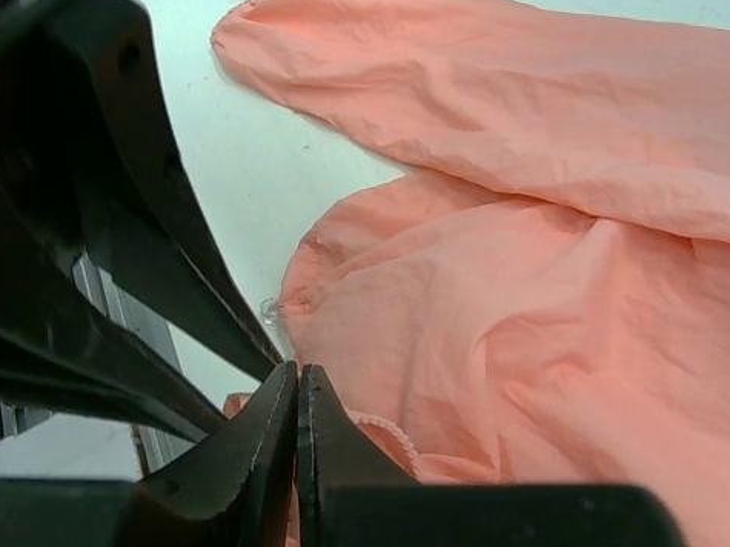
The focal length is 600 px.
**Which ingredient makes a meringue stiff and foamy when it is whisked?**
Egg whites

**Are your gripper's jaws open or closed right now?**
They look closed, or nearly so

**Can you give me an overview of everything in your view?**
A crumpled piece of thin, salmon-pink fabric is spread over a pale, whitish surface and fills much of the right side. Dark gripper parts come in from the left and bottom, with their tips near the fabric's edge. Some grey, ridged metal-looking parts show at the lower left.

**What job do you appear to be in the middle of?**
Handling cloth, perhaps folding or straightening it

**Q: distance between the spot at pixel (x=644, y=458) and the spot near (x=570, y=274)?**
The vector from the spot at pixel (x=644, y=458) to the spot near (x=570, y=274) has a length of 3.1 in.

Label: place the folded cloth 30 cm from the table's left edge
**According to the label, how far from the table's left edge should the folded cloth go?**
30 cm

